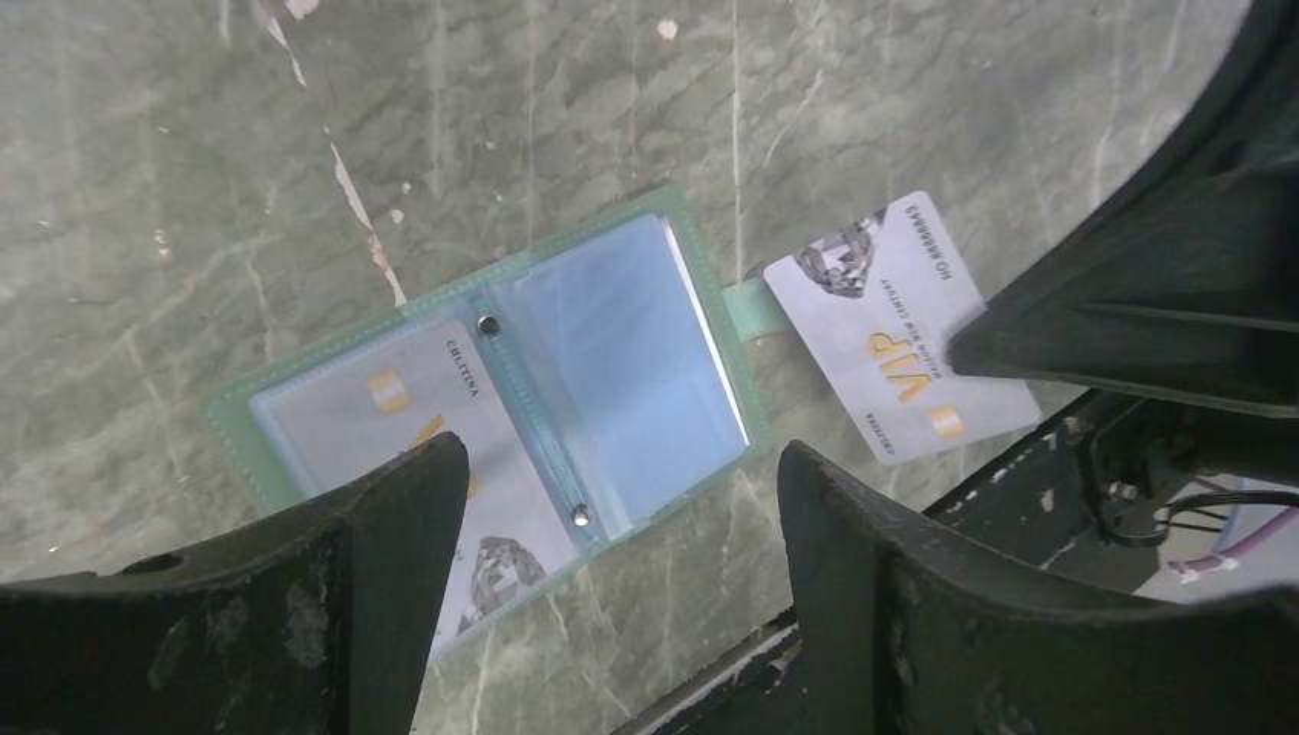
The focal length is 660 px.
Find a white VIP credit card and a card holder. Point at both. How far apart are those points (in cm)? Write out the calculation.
White VIP credit card: pixel (876, 294), depth ~ 20.3 cm
Card holder: pixel (566, 359), depth ~ 20.8 cm
Difference in the image plane ~ 9.8 cm
Depth difference = 20.8 - 20.3 = 0.5 cm
Straight-line distance = sqrt(difference in the image plane**2 + depth difference**2) = sqrt(9.8**2 + 0.5**2) = 9.8 cm
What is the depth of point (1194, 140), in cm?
15.8
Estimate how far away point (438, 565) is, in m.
0.128
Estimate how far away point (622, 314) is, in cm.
21.4
